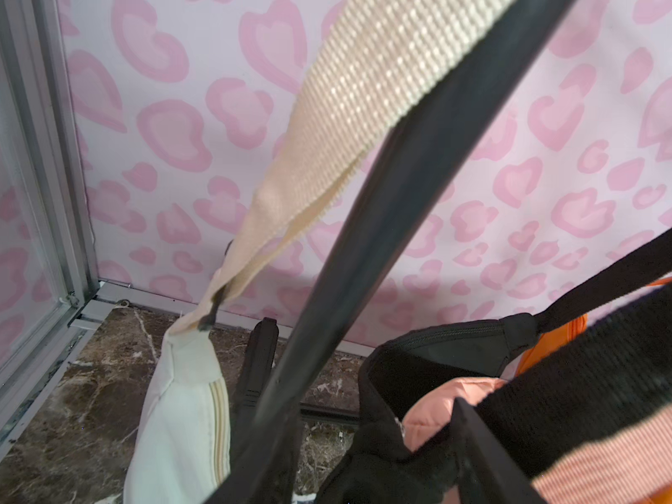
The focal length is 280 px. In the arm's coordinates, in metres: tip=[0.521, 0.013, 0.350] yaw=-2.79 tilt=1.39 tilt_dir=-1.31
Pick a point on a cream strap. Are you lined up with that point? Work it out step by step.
Cream strap: pixel (393, 46)
Spot straight below the gripper: below the image
Error right in the image ~ -0.040 m
Error up in the image ~ 0.024 m
Image right, in the arm's axes = (cos(yaw), sin(yaw)) = (cos(-2.79), sin(-2.79)) = (-0.939, -0.344)
Image up, in the arm's axes = (-sin(yaw), cos(yaw)) = (0.344, -0.939)
Move = error right * image right + error up * image up = -0.040 * (-0.939, -0.344) + 0.024 * (0.344, -0.939) = (0.046, -0.009) m
New position = tip + move = (0.521, 0.013) + (0.046, -0.009) = (0.567, 0.004) m
Length of the move = sqrt(0.046**2 + (-0.009)**2) = 0.047 m
Lined up (within 0.02 m)? 0.047 >= 0.02, so no
